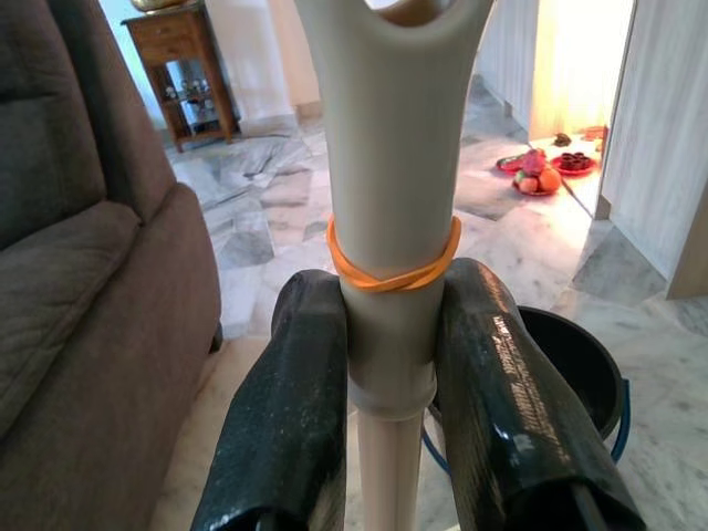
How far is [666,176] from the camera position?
1.050 metres

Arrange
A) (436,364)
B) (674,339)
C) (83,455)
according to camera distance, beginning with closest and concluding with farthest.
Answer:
(436,364)
(83,455)
(674,339)

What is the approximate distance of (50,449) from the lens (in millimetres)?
542

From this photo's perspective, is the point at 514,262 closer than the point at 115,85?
No

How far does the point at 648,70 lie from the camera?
1075 mm

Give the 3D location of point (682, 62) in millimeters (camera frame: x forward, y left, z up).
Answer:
(958, -691, 429)

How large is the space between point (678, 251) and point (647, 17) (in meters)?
0.556

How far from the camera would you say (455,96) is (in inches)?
2.46

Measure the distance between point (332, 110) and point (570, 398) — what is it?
51 mm

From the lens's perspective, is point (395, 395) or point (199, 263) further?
point (199, 263)

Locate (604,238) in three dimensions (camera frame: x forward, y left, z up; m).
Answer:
(1.340, -0.738, 0.077)

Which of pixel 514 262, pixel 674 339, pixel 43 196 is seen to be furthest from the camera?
pixel 514 262

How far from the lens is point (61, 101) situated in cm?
79.9

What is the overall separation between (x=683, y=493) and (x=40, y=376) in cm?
98.7

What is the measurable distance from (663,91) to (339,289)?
1234 mm

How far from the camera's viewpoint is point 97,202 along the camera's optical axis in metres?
0.830

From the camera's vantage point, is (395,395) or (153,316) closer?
(395,395)

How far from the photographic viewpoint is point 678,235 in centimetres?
102.8

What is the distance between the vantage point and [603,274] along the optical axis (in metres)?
1.211

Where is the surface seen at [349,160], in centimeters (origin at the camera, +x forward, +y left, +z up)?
(6.7, 0.1, 1.5)

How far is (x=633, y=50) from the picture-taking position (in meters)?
1.129

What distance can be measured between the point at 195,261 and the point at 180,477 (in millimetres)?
452

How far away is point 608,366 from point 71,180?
95.0cm
